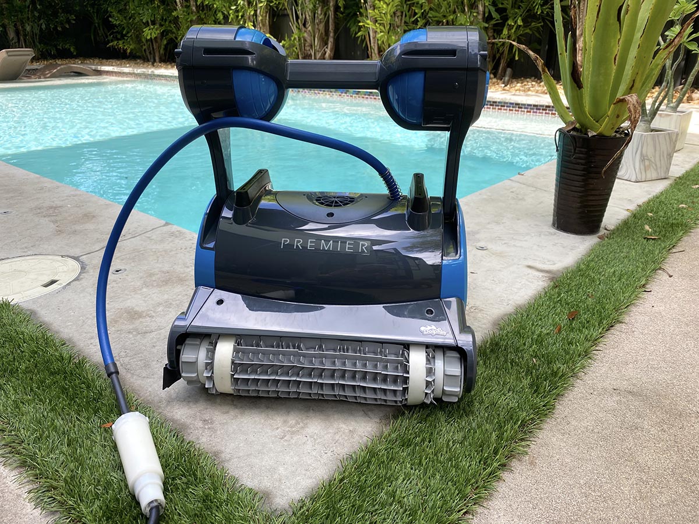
**The white marble planter located at (649, 156) is further than the point at (81, 289) by how much?**
1.00 meters.

**The galvanized metal planter located at (584, 180) is further than the point at (406, 268) by how much?**
0.85 meters.

**What distance is the point at (574, 229) from the camera at?**
2.93 meters.

**From where this photo was taken, how far away is the point at (688, 255)?**
2.74 meters.

